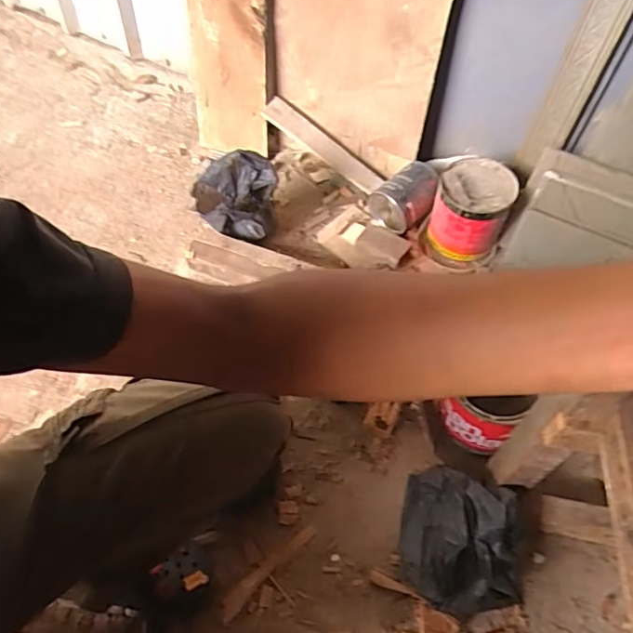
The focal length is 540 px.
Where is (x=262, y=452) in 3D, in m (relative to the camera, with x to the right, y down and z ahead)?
(-0.049, 0.124, 0.491)

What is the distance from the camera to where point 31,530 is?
19.33 inches

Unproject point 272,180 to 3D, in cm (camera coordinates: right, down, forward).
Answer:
(-8.3, -25.9, 102.3)

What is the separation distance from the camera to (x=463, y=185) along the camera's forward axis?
3.514 feet

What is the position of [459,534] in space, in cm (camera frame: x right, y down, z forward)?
(20.9, 31.7, 78.3)

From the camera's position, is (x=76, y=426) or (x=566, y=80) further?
(x=566, y=80)

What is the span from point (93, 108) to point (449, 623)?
1.440 m

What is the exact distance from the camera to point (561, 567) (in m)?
0.830

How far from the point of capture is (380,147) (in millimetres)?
1230

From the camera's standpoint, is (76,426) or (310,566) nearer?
(76,426)

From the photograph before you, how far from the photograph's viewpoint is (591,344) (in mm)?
245

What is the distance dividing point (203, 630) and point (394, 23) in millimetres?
1081

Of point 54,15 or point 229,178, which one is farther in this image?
point 54,15

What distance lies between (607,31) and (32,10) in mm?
1601

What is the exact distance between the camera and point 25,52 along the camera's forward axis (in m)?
1.577

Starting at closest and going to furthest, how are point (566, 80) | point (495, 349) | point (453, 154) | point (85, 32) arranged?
1. point (495, 349)
2. point (566, 80)
3. point (453, 154)
4. point (85, 32)

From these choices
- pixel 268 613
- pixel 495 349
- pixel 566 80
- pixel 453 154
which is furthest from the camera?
pixel 453 154

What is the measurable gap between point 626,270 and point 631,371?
0.046 meters

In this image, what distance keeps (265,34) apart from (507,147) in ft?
1.880

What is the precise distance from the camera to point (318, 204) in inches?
48.80

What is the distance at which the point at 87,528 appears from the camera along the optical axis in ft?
1.679

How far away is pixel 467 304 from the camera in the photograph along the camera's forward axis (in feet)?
0.922

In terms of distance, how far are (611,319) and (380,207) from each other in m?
0.967
